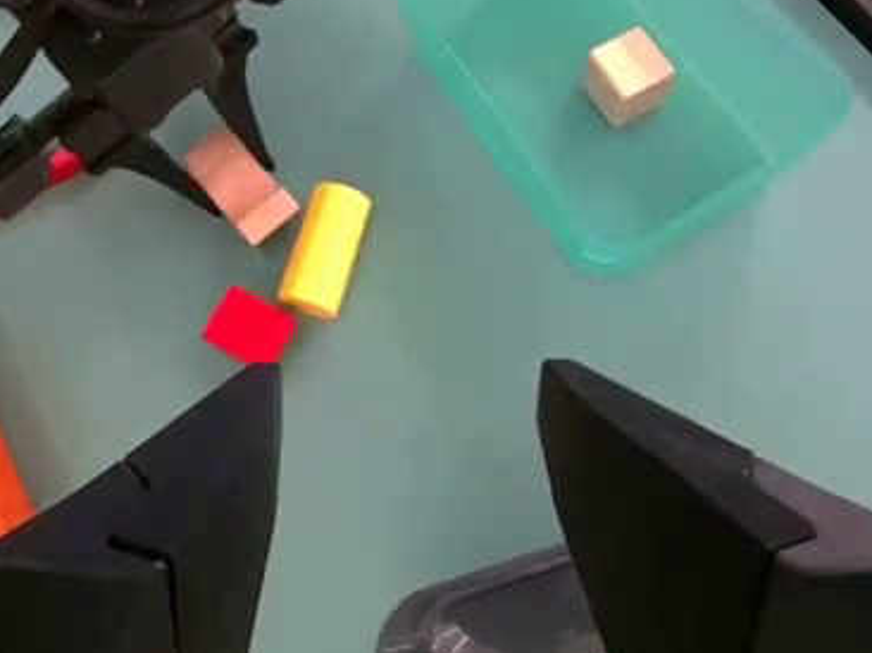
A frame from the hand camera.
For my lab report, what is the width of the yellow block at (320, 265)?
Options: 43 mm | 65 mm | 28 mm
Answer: 28 mm
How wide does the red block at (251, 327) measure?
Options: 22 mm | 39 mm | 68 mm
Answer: 39 mm
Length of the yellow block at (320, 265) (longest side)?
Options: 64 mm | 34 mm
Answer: 64 mm
